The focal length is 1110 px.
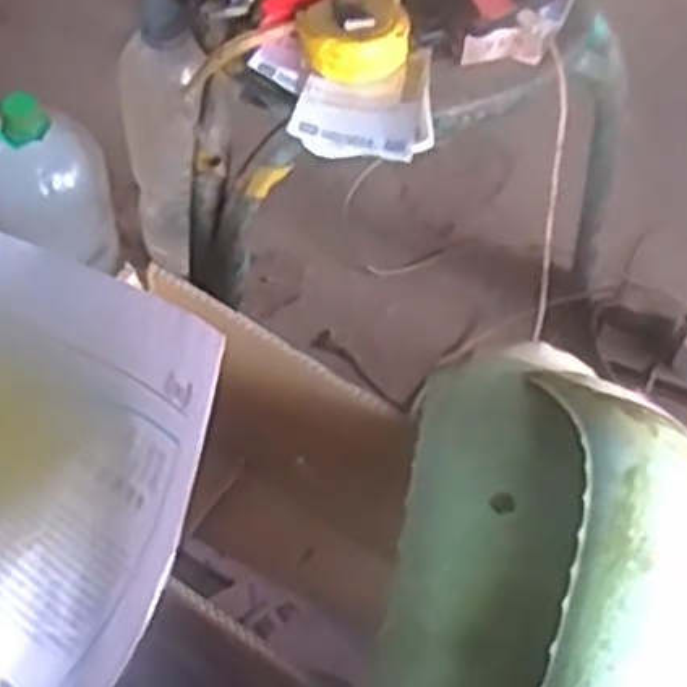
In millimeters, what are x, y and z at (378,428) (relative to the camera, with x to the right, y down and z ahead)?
(24, 59, 770)

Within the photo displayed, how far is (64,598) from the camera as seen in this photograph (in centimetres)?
42.9

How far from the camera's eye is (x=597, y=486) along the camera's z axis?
53.1 centimetres

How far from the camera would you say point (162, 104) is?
919 mm

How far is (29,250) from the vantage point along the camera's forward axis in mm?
523

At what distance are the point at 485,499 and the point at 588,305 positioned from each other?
477mm

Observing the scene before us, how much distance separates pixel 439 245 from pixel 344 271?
10.3cm

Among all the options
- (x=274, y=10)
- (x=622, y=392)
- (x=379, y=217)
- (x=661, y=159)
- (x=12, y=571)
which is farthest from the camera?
(x=661, y=159)

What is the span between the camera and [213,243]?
0.795 metres

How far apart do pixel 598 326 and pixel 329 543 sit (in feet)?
1.129

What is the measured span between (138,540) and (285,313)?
0.629m

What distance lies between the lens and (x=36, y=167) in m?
0.878

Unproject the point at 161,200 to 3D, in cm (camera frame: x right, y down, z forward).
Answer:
(-16.6, -13.1, 101.4)

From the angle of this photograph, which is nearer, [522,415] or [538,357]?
[522,415]

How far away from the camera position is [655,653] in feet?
1.656

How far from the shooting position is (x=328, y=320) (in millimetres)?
1042

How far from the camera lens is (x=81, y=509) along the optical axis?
1.448 ft

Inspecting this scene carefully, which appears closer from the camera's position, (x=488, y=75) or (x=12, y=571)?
(x=12, y=571)

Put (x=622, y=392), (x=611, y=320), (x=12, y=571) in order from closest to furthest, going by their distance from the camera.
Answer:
(x=12, y=571) < (x=622, y=392) < (x=611, y=320)

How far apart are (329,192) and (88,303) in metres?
0.634

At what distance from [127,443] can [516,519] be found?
21.0cm

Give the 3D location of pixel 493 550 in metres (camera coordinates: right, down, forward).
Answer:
(0.074, 0.102, 0.547)
